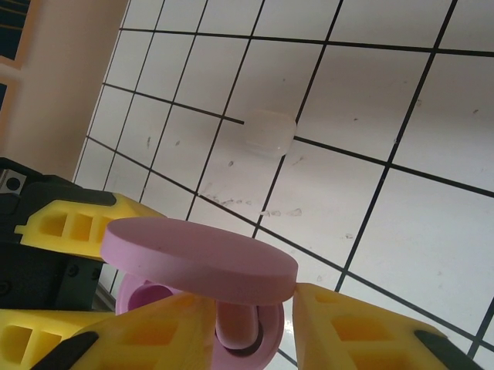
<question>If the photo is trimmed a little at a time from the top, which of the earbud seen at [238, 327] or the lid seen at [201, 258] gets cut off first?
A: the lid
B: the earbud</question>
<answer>A: the lid</answer>
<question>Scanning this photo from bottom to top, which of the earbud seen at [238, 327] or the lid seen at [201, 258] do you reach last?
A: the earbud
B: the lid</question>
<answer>B: the lid</answer>
